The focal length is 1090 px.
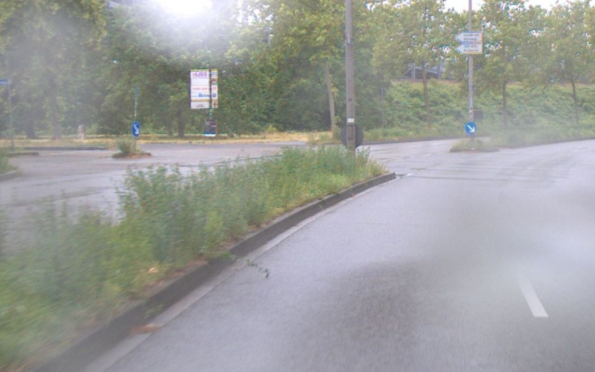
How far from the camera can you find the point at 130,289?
25.6 feet

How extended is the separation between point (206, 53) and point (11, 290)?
5777 centimetres

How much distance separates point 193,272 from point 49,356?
3.67 meters

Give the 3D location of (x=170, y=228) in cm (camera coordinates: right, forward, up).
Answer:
(-111, 978, -36)

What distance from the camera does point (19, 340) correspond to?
20.9ft

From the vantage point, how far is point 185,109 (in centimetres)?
6608

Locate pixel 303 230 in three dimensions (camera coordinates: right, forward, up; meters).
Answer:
(0.09, 15.14, -0.58)

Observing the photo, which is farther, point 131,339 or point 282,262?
point 282,262

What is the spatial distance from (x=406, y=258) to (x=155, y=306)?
16.7 ft

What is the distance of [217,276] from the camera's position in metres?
10.7

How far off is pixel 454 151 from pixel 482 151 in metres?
1.32

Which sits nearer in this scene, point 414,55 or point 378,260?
point 378,260

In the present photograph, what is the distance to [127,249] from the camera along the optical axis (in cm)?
976

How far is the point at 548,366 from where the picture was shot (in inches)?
274

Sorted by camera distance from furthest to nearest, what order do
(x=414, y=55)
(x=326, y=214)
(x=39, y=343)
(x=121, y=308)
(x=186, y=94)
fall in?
(x=414, y=55), (x=186, y=94), (x=326, y=214), (x=121, y=308), (x=39, y=343)

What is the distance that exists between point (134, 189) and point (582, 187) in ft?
52.1

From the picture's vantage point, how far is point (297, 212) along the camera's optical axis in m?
16.7

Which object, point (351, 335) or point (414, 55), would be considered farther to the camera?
point (414, 55)

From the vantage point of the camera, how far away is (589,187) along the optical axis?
26.2 metres

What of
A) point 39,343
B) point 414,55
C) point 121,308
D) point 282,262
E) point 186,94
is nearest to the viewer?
point 39,343

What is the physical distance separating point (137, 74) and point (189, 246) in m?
56.3

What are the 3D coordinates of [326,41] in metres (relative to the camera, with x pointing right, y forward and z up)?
(1.45, 53.56, 6.78)

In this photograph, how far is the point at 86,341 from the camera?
7.05m
